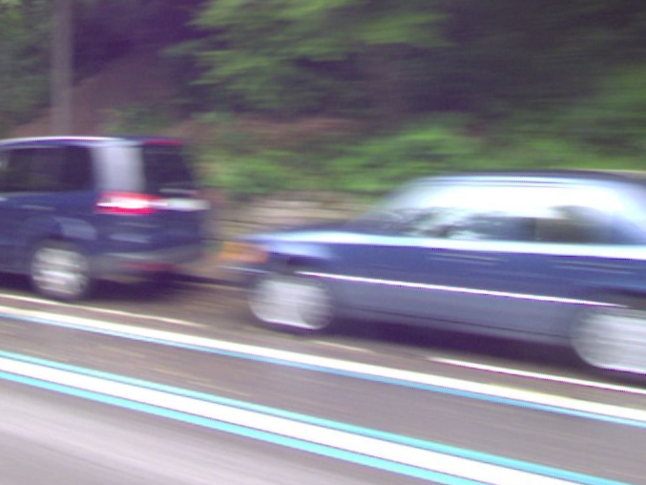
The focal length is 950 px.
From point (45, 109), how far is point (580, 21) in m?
11.0

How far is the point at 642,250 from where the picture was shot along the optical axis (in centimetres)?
682

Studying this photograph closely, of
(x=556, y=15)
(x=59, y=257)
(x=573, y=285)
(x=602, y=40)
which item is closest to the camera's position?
(x=573, y=285)

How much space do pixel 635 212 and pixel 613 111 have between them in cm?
539

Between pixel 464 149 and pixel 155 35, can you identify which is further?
pixel 155 35

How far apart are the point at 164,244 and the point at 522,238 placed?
386 centimetres

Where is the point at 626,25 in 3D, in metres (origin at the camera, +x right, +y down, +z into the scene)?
(4.72, -3.36, 15.55)

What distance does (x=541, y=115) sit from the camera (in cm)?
1318

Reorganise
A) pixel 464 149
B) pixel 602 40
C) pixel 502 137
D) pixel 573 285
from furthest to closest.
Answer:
pixel 602 40
pixel 502 137
pixel 464 149
pixel 573 285

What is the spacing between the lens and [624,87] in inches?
461

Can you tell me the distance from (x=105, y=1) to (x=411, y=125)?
35.0ft

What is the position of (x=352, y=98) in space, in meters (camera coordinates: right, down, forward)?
(0.47, -2.31, 15.83)

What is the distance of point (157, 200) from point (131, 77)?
459 inches

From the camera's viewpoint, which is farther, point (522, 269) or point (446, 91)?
point (446, 91)

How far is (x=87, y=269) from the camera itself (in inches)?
377

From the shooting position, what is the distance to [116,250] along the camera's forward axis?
31.0ft

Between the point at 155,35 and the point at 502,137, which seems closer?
the point at 502,137

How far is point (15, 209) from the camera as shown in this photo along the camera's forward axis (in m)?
10.1

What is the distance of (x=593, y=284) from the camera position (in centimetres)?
699

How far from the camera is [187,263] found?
32.6 feet

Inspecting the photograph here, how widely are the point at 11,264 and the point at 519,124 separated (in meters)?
6.88

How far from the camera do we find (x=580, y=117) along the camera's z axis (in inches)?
492

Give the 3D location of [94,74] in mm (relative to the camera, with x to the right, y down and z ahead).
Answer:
(-5321, -3759, 21539)
